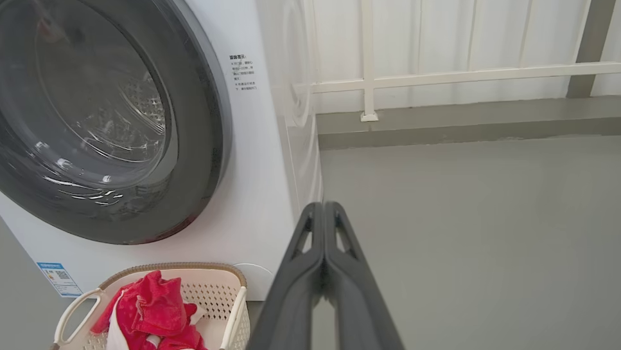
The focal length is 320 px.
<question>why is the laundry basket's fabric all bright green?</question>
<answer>it isn't green, the fabric in the basket is red with some white.</answer>
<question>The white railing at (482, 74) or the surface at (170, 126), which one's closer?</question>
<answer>The surface at (170, 126)</answer>
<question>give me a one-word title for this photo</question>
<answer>laundry</answer>
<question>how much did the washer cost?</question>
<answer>can't tell from the photo</answer>
